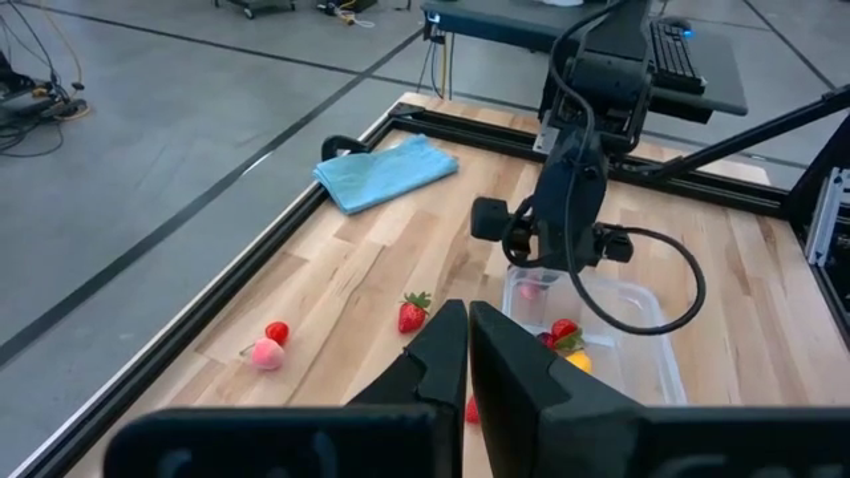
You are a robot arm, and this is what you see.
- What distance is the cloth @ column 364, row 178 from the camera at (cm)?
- 65.4 centimeters.
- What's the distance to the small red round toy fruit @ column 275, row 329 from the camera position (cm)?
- Roughly 42.3 centimeters from the viewpoint.
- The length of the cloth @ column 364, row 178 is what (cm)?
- About 19.3 centimeters.
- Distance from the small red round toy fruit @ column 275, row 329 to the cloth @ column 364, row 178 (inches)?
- Close to 11.8 inches.
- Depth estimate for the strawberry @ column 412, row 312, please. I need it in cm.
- I'd say 45.4 centimeters.
